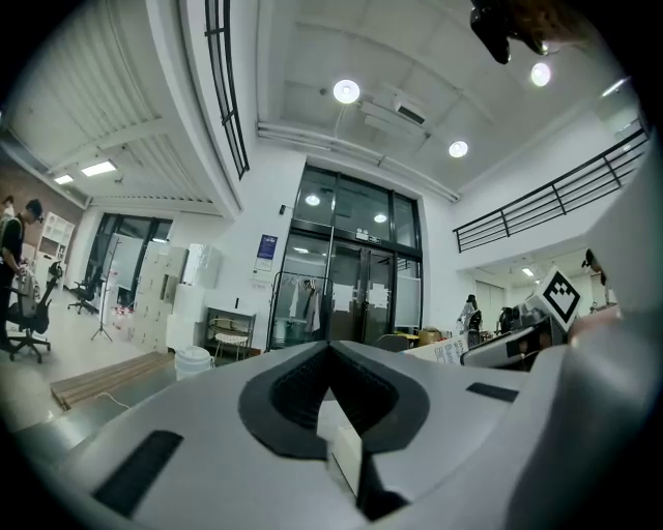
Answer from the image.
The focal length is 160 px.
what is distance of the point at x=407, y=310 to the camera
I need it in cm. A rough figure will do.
341 cm
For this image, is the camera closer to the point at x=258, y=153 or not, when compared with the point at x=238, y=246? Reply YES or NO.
NO
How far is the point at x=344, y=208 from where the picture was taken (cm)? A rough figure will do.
362 cm
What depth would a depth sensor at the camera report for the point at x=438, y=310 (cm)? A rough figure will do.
322 cm
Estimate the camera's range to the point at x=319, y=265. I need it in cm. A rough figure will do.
313 cm
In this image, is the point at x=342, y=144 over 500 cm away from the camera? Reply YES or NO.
NO
